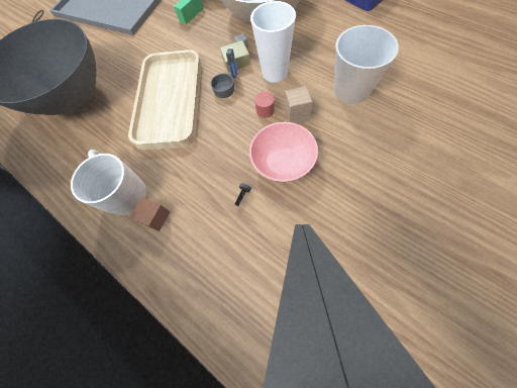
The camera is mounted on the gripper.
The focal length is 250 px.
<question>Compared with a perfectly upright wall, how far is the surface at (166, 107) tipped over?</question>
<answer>Approximately 90 degrees</answer>
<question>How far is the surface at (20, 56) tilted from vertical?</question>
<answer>Approximately 24 degrees</answer>
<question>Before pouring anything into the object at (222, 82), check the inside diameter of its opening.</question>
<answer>Approximately 4 cm</answer>
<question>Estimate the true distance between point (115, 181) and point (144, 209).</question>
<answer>Approximately 10 cm</answer>
